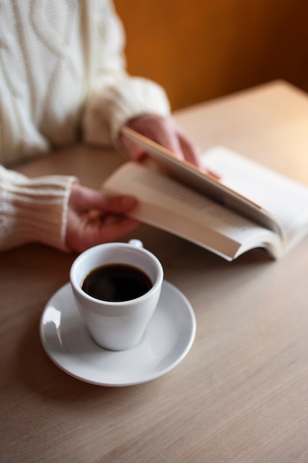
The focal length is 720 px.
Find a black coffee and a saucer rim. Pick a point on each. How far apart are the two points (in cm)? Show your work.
Black coffee: pixel (117, 282), depth ≈ 63.4 cm
Saucer rim: pixel (123, 383), depth ≈ 59.3 cm
Offset across the image ≈ 8.1 cm
Depth offset = 63.4 - 59.3 = 4.1 cm
Straight-line distance = √(offset across the image² + depth offset²) = √(8.1² + 4.1²) = 9.1 cm
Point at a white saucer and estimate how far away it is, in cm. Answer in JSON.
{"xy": [122, 362], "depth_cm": 61.7}
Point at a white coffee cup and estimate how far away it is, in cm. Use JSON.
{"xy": [117, 313], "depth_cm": 58.6}
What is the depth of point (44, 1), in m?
0.816
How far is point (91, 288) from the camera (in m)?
0.628
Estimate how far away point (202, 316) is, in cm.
67.4
